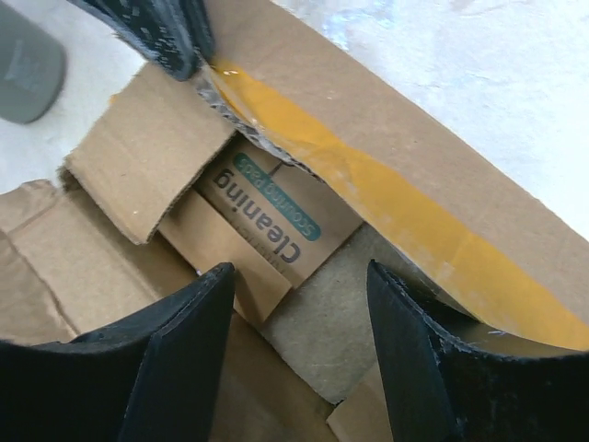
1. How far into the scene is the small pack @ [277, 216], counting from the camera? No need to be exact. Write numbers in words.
sixteen centimetres
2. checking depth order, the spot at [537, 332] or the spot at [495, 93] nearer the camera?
the spot at [537, 332]
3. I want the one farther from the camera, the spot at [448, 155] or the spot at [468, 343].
the spot at [448, 155]
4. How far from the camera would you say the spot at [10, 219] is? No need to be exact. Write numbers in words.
fourteen centimetres
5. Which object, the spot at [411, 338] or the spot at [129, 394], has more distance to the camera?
the spot at [411, 338]
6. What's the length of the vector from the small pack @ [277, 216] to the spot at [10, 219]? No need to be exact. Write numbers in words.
eleven centimetres
